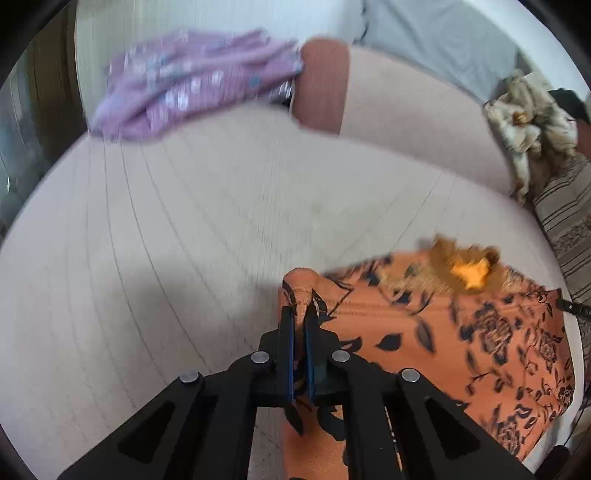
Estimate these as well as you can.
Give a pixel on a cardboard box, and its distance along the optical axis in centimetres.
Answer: I don't see a cardboard box.
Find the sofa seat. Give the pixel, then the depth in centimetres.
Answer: 166,258, 17.4 cm
